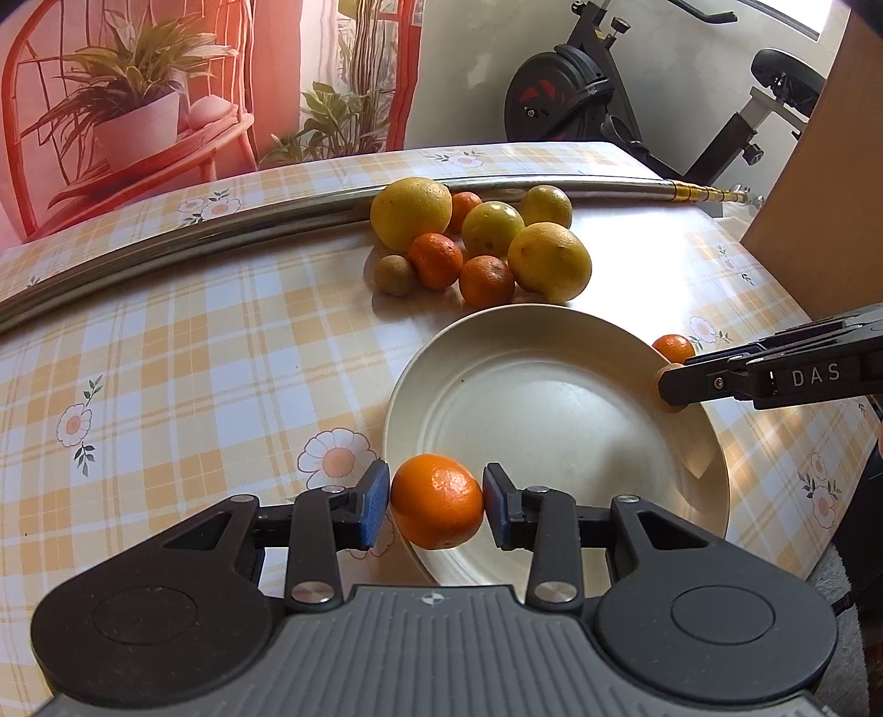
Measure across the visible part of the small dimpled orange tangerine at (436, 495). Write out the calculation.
Physical size ≈ 3.2 cm
Edge pixels: (436, 454), (436, 549)
Size in the image = 549 - 454 = 95 px
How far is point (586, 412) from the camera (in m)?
0.233
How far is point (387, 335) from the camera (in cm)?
25.4
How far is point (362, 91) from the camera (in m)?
0.730
